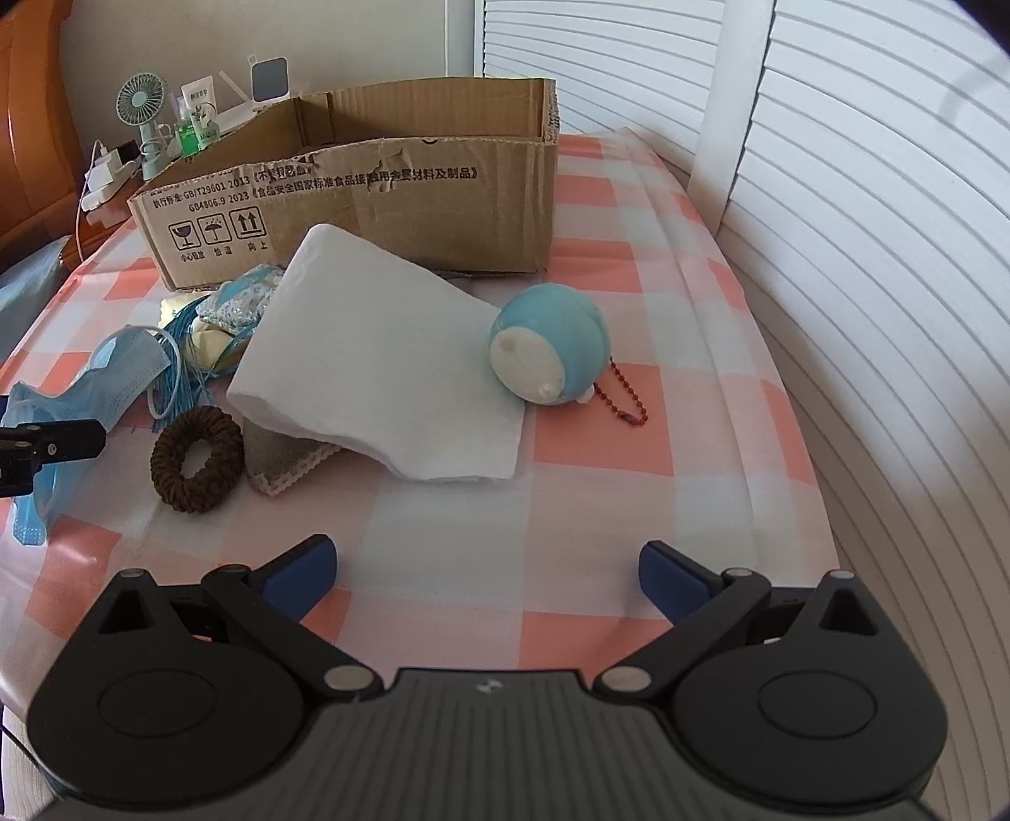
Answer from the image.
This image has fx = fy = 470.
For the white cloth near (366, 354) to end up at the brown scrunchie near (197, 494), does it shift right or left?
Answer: left
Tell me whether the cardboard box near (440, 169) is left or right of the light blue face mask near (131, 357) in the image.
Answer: right
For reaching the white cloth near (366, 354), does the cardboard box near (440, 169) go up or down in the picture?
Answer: down
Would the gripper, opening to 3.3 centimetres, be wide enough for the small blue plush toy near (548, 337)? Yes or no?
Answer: no
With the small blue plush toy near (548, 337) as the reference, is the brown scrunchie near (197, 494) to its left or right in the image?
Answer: left
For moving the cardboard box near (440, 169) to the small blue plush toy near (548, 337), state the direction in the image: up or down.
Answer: down
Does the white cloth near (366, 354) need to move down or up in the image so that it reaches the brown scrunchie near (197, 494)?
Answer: down
